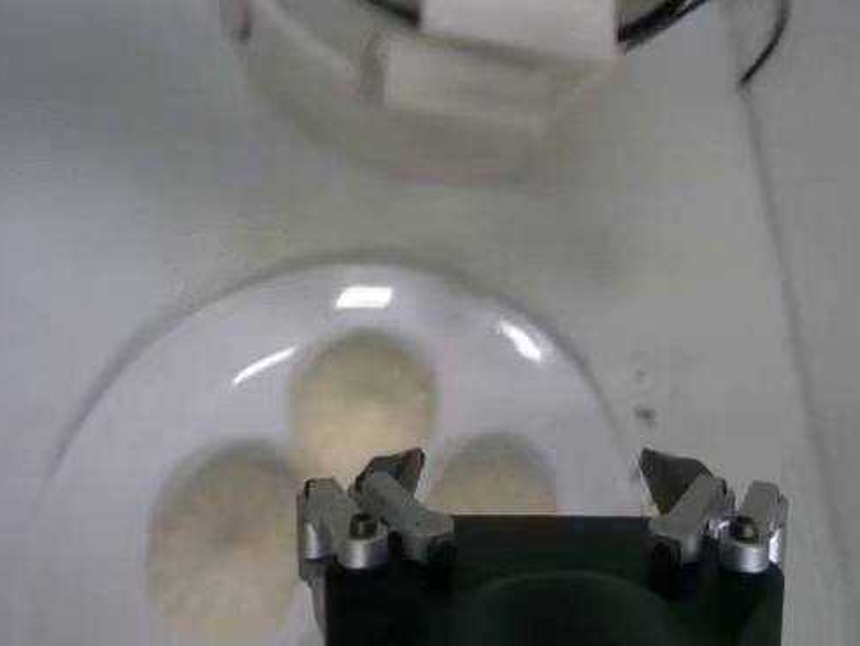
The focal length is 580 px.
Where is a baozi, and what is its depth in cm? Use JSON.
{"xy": [362, 397], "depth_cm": 34.9}
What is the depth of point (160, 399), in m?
0.302
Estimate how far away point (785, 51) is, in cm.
50.8
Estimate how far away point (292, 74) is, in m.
0.340
